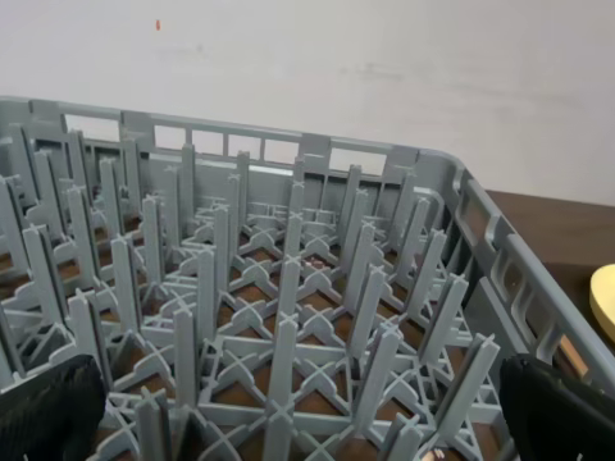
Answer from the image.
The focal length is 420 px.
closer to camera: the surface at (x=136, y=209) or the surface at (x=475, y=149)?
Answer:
the surface at (x=136, y=209)
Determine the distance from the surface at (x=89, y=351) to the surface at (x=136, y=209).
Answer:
0.235 m
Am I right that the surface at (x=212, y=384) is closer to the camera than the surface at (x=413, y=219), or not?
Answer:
yes
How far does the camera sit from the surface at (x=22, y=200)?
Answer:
0.416 m
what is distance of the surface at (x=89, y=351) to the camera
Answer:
0.220 m
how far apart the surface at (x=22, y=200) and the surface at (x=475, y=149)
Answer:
0.574 m
